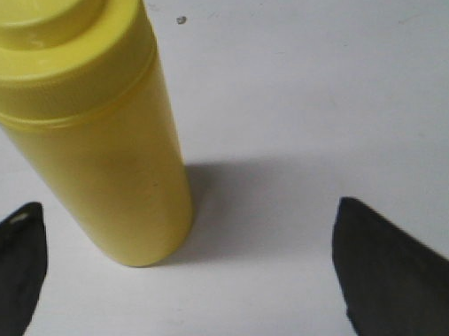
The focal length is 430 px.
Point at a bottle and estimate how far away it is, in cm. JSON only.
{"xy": [52, 40], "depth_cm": 12.5}
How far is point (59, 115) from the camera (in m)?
0.14
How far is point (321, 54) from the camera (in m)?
0.33
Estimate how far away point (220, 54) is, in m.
0.34
